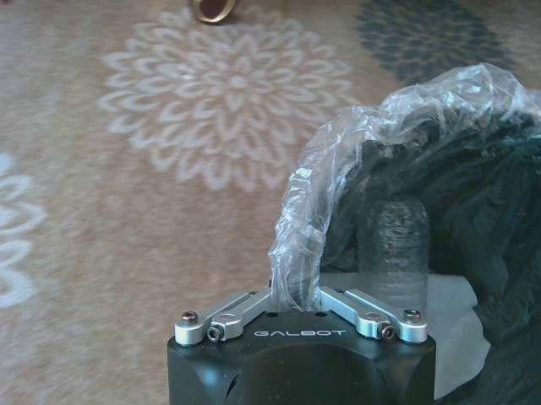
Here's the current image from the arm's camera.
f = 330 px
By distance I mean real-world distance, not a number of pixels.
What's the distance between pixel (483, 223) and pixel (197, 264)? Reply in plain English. Approximately 0.331 m.
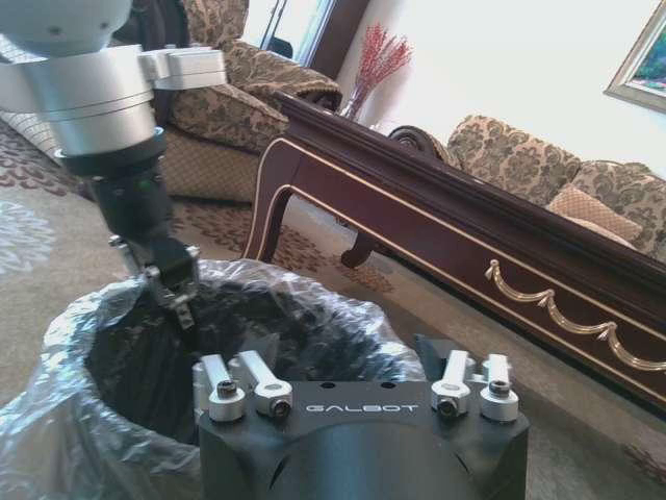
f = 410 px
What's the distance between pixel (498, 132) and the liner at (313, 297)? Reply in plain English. Approximately 2.509 m.
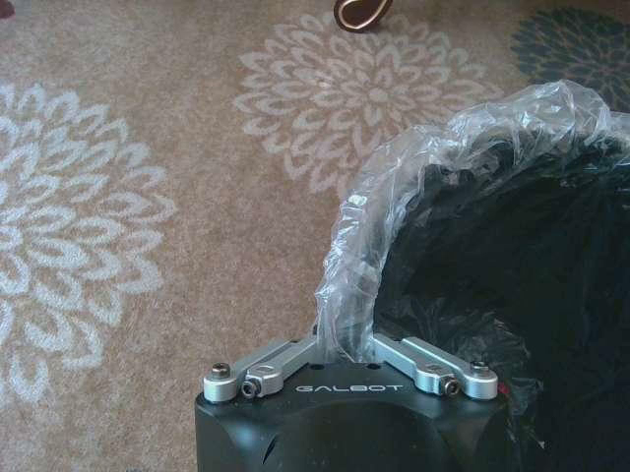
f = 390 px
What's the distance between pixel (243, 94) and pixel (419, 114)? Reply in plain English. Approximately 0.284 m.
